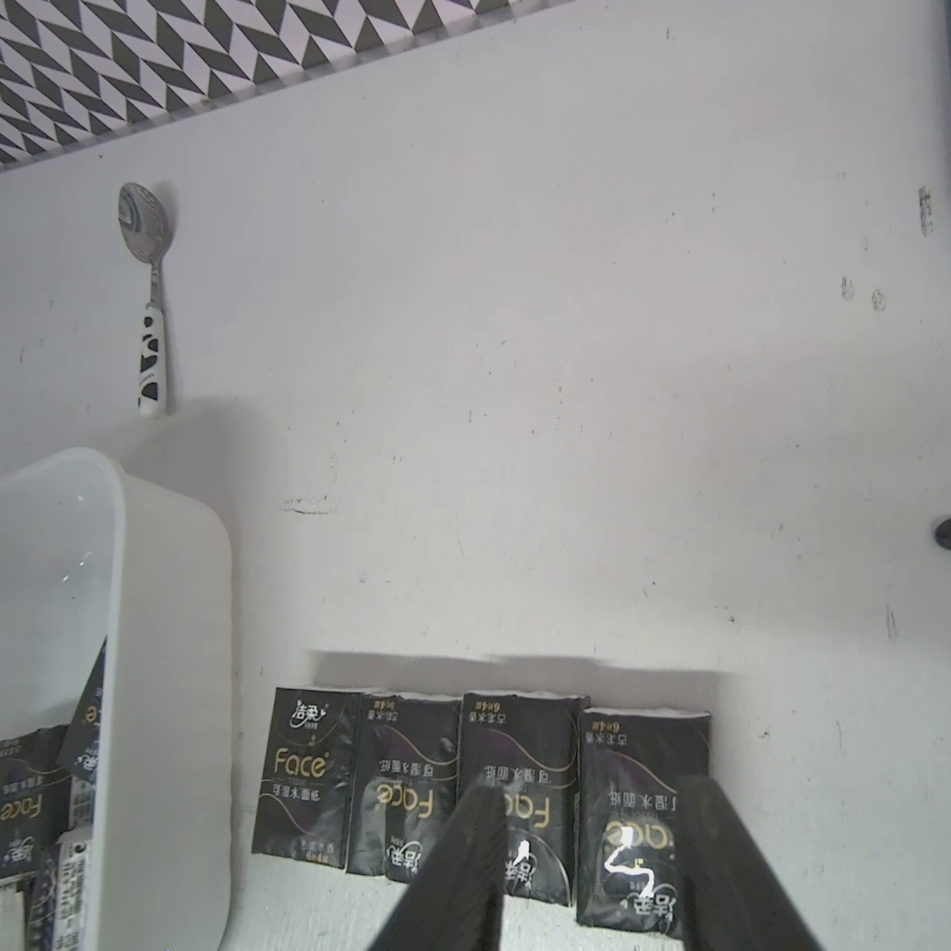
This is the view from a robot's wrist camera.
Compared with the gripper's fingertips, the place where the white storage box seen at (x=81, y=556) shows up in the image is higher.
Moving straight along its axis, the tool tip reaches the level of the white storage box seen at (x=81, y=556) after 20 cm.
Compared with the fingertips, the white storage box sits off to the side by 28 cm left.
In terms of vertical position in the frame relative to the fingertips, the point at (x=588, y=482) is further up.
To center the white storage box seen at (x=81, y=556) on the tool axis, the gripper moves 28 cm left and 9 cm down.
